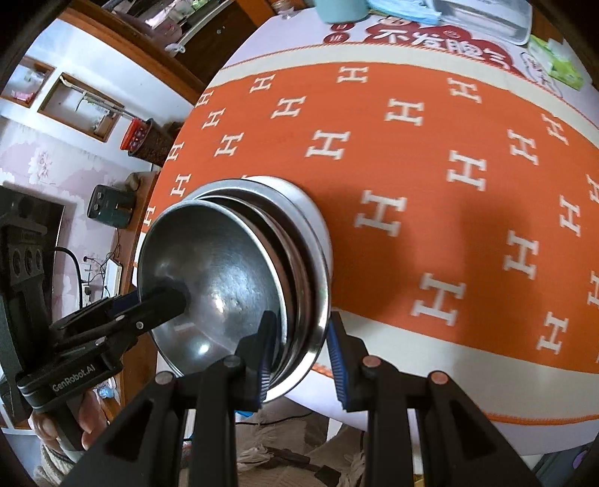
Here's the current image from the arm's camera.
* **which farther pixel column 311, row 329 vs pixel column 331, row 411:** pixel column 331, row 411
* **distance camera to pixel column 128, row 326:** 4.1 inches
* **camera range to pixel column 386, row 253:** 8.6 inches
* **pixel column 492, row 210 distance from viewpoint:** 6.9 inches
